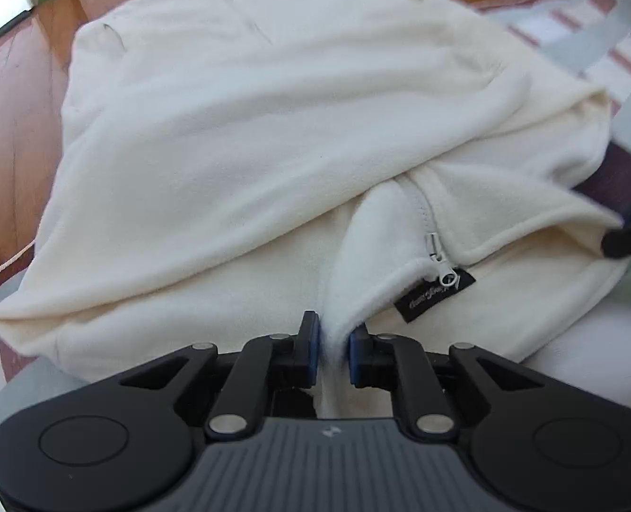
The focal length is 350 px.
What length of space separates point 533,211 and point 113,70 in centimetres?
42.1

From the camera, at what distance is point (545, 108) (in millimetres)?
211

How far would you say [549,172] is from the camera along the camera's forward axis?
0.187 meters

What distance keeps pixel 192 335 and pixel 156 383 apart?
80mm

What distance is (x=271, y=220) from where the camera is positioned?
17.7cm

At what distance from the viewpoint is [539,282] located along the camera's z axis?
0.532ft

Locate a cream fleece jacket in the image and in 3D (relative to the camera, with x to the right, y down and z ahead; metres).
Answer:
(278, 128), at (-0.023, -0.080, 0.210)

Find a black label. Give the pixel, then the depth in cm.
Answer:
(434, 295), 16.5 cm

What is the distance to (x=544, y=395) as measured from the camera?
0.062m

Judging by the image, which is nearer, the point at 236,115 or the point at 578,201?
the point at 578,201

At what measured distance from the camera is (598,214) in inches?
5.73

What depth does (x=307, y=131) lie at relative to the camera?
20.6cm

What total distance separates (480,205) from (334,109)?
0.362ft

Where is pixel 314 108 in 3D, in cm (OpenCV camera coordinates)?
(-0.1, -9.6, 21.5)

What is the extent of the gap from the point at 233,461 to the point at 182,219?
0.523 feet

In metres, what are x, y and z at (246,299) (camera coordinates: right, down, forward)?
(-0.032, 0.021, 0.163)

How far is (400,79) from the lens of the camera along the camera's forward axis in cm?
22.6
